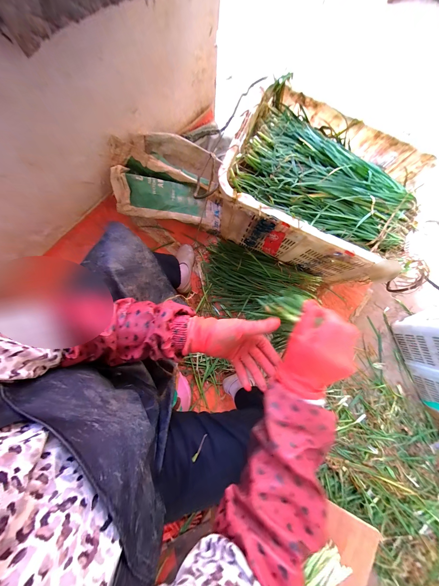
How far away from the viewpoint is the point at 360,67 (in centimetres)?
125.8

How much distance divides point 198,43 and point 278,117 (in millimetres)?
317

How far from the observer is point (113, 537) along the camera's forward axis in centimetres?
18.1

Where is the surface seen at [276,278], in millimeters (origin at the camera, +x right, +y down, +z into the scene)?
(238, -60, 795)

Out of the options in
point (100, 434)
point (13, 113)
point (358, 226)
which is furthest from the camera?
point (358, 226)

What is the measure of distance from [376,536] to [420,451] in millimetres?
441

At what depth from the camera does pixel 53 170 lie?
55.3 cm

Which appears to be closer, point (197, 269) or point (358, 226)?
point (358, 226)

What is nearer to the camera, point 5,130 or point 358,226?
point 5,130

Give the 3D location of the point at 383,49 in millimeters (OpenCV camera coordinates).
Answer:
(1034, -1539, 1210)

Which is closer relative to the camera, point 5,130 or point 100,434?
point 100,434

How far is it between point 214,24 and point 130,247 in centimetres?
72.3

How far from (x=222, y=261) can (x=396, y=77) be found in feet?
5.930

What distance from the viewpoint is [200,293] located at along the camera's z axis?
2.738ft

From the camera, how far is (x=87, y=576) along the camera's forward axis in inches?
6.02

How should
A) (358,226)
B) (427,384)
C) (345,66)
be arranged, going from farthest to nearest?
(345,66) → (427,384) → (358,226)

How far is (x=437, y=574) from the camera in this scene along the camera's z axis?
642 millimetres

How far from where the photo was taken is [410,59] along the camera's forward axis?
121.9cm

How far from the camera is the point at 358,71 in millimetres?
1261

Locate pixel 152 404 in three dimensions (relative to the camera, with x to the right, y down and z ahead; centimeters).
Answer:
(-13.5, 22.4, 38.7)

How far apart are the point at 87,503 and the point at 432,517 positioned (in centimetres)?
111.1

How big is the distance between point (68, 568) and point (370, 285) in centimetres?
114.2

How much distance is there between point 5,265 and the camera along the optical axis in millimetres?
616
